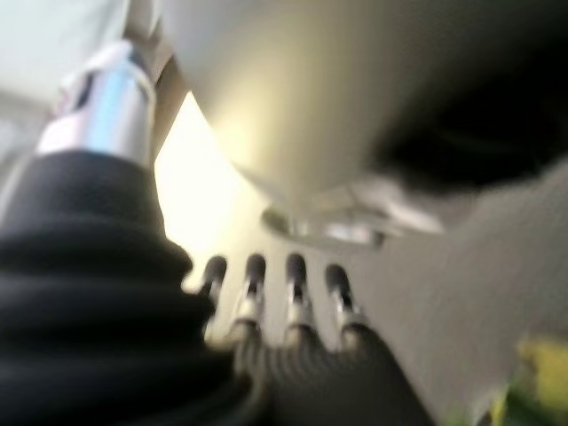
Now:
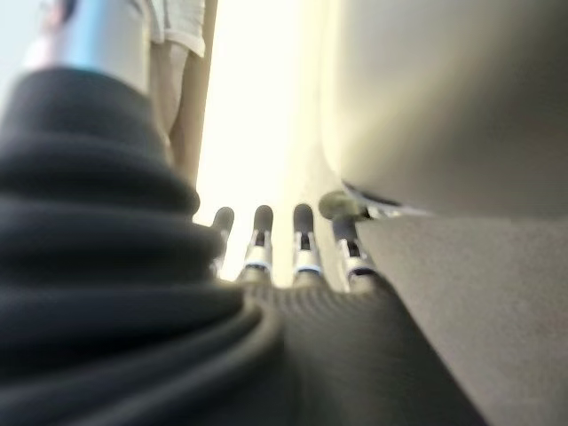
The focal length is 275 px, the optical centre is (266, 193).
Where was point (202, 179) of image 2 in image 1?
[181, 130]
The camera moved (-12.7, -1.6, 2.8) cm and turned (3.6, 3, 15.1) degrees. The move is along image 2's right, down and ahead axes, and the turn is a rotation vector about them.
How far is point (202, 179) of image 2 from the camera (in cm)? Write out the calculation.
Match in image 1: (181, 130)
Lens distortion: small
With the camera's turn undone = (181, 130) rotated by (-3.6, -3, -15.1) degrees = (155, 173)
Parallax in x = 155 - 202 = -47 px
Pixels from centre = 155 - 266 = -111 px
Depth = (focal length × move right - pixels from centre × move ahead) / parallax = (275 × (-12.7) - (-111) × 2.8) / (-47) = (-3492.5 - (-310.8)) / (-47) = -3181.7 / (-47) = 67.7 cm
